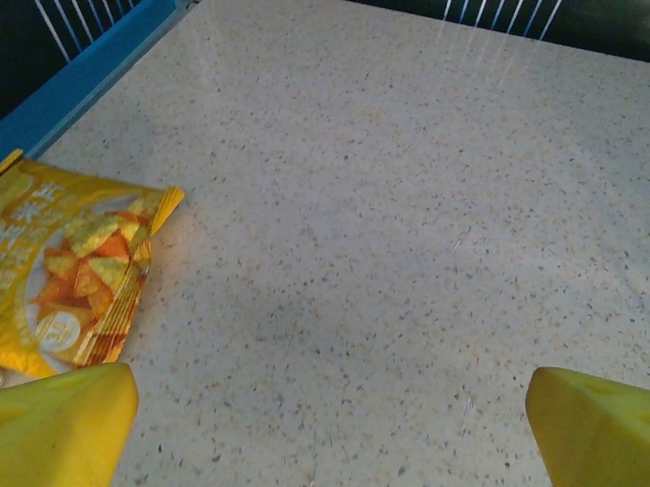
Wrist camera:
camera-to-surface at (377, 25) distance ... 43 centimeters
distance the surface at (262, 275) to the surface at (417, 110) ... 21 centimeters
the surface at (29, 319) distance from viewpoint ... 20 centimeters
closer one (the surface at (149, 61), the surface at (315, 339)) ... the surface at (315, 339)
